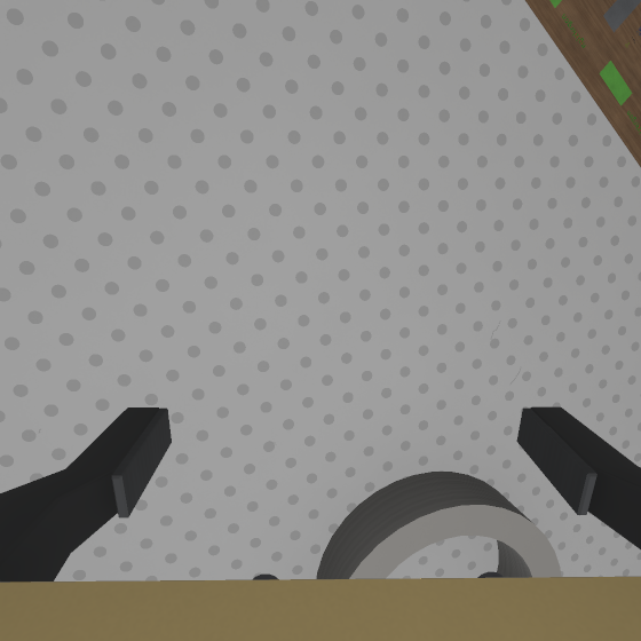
1. From this vantage point, how far off is point (582,32), in mm?
1095 mm
2. camera to point (436,390) longer than camera to point (355,570)? (Y/N)
Y
3. Looking at this photo, what's the depth of point (434,66), in mm?
145 mm
